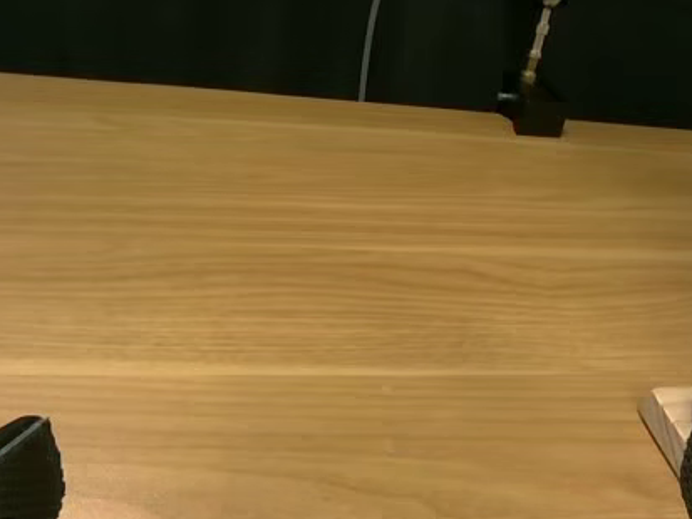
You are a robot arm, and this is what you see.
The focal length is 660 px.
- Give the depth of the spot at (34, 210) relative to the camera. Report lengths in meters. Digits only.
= 0.401
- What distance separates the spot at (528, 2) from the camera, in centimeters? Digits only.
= 63.6
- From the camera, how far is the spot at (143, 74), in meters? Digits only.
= 0.644
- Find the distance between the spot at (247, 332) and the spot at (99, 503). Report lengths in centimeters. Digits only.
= 11.1
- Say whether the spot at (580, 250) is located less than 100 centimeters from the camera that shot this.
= Yes.
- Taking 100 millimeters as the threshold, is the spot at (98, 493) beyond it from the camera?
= Yes.
